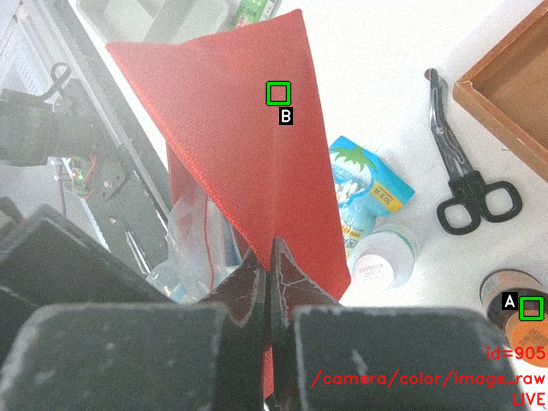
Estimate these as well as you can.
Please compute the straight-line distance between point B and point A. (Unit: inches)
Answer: 8.0 in.
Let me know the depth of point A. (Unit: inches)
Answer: 7.9 in.
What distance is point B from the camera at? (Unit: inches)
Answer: 5.0 in.
